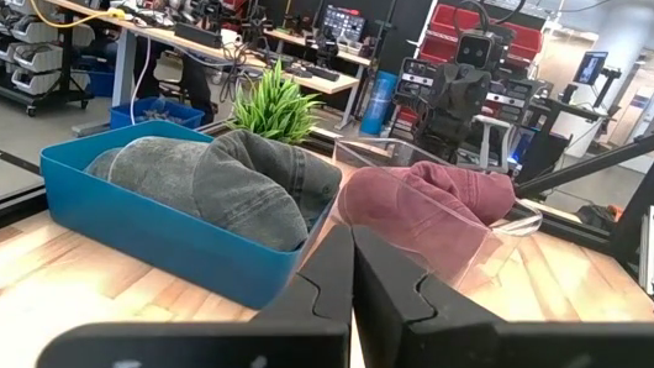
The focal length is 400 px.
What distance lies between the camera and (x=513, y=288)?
1.689 ft

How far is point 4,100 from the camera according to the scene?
9.340ft

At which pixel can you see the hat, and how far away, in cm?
(207, 182), 34.9 cm

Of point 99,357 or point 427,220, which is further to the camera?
point 427,220

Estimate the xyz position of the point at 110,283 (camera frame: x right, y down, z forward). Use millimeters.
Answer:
(-179, 82, 323)

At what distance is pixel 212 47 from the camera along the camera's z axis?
2352mm

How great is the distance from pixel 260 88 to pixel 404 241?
25.2cm

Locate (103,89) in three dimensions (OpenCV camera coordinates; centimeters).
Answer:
(-194.0, -81.7, 336.5)

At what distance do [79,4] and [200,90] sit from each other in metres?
0.94

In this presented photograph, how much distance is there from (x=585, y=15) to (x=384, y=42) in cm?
214.6

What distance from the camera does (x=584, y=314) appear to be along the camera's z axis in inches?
19.83

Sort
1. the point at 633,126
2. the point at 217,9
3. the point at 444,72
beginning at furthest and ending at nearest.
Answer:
the point at 633,126, the point at 217,9, the point at 444,72

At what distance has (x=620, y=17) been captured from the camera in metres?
4.17

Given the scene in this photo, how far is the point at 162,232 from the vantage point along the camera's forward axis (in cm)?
34.0

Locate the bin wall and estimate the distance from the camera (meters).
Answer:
[153, 229], 0.342 meters

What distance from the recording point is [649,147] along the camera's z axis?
0.67 m

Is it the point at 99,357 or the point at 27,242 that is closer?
the point at 99,357

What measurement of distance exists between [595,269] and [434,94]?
387 mm

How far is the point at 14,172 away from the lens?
2001 millimetres
